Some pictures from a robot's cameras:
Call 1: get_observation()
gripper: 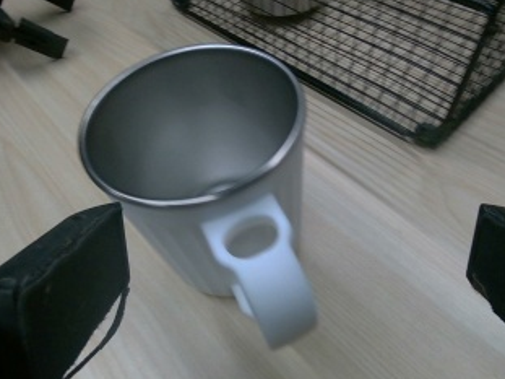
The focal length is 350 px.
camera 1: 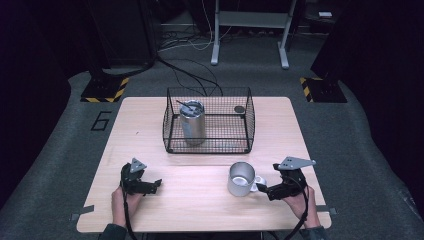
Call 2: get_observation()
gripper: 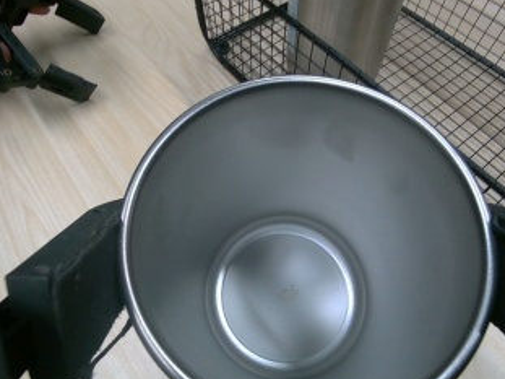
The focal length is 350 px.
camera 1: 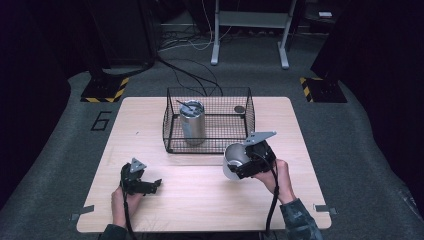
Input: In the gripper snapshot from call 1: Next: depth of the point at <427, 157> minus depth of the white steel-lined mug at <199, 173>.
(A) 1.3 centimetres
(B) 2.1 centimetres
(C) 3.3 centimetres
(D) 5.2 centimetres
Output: (C) 3.3 centimetres
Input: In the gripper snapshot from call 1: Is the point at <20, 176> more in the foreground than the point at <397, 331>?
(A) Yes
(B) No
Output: (B) No
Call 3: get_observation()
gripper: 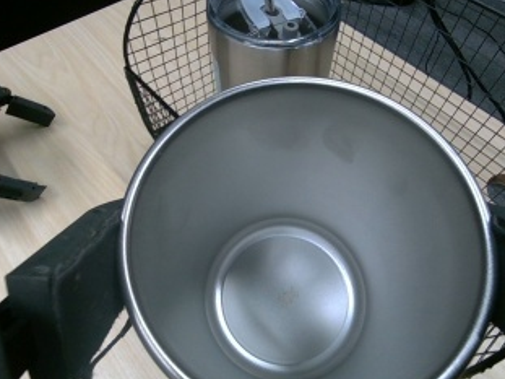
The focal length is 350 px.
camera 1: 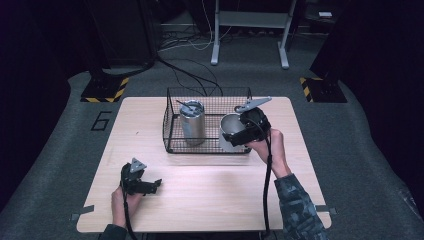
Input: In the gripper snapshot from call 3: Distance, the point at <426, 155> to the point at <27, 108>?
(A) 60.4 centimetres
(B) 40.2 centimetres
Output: (B) 40.2 centimetres
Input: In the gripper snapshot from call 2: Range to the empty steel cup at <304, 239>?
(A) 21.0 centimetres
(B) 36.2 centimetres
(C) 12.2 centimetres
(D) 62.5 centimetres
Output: (C) 12.2 centimetres
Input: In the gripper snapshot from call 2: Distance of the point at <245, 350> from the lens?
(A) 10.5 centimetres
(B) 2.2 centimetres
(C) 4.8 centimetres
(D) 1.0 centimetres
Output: (A) 10.5 centimetres
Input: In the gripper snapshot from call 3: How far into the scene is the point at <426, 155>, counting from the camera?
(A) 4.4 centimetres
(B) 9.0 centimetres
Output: (B) 9.0 centimetres
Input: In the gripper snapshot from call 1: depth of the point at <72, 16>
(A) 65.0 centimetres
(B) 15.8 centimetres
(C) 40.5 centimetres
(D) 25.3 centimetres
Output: (C) 40.5 centimetres
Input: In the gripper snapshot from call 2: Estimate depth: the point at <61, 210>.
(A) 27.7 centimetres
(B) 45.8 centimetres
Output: (A) 27.7 centimetres
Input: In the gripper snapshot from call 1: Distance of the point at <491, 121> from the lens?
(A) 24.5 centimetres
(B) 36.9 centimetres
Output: (A) 24.5 centimetres
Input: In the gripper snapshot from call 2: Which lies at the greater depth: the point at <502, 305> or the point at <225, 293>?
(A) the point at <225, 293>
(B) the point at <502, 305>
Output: (A) the point at <225, 293>
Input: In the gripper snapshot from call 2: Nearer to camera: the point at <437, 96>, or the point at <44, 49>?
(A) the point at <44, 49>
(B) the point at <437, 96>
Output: (B) the point at <437, 96>
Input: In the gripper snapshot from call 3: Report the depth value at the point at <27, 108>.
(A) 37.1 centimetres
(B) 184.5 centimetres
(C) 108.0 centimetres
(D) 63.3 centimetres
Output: (A) 37.1 centimetres
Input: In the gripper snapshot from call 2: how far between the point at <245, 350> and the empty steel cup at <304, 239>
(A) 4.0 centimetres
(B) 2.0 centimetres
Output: (A) 4.0 centimetres
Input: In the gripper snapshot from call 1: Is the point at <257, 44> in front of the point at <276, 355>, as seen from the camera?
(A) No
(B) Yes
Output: (A) No
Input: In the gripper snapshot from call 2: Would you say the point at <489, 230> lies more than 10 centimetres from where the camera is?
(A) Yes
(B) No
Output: (B) No
